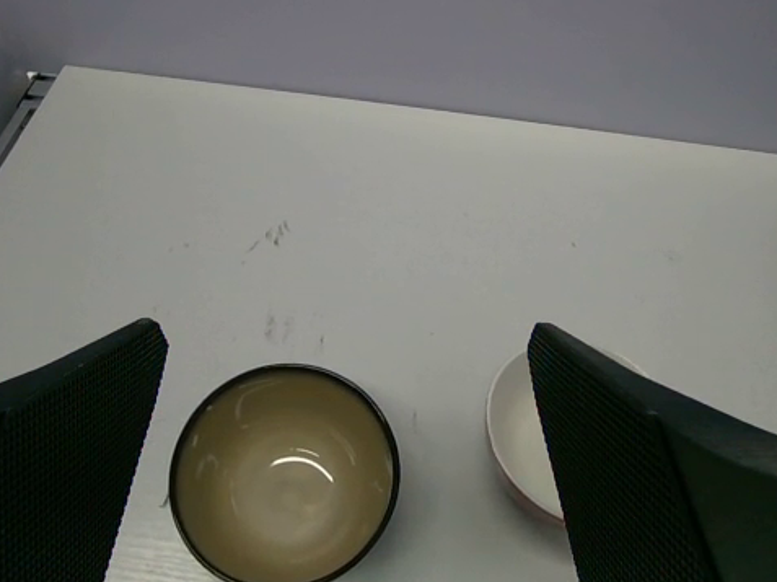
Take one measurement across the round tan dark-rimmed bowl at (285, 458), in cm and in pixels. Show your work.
True size ≈ 12.2 cm
Edge pixels: (184, 429), (383, 529)
Apparent size = √((383 - 184)² + (529 - 429)²) = 223 px
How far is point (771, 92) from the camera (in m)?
0.56
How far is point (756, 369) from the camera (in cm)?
47.2
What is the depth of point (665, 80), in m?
0.56
